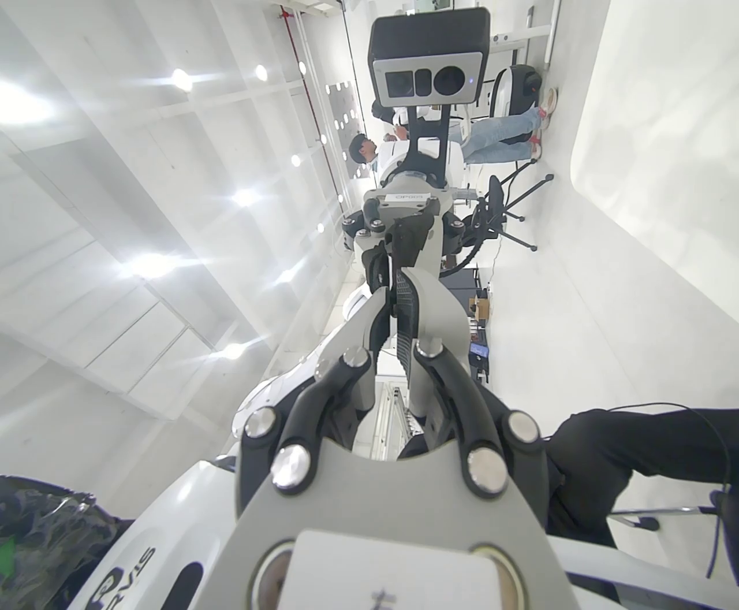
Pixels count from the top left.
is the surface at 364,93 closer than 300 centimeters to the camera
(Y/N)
N
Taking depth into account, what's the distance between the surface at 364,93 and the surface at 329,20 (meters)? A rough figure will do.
1.32
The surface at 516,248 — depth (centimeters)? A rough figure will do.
295
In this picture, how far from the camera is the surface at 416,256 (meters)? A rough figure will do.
0.14
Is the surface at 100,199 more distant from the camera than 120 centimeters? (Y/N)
Y
